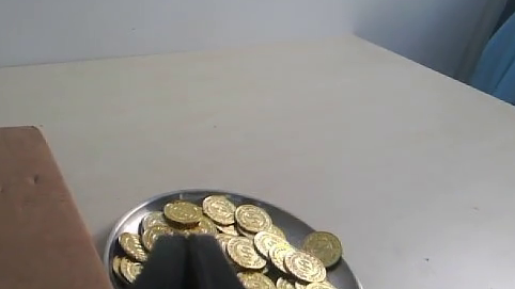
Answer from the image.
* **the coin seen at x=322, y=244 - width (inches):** 1.3
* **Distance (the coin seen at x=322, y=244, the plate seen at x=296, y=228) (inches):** 1.2
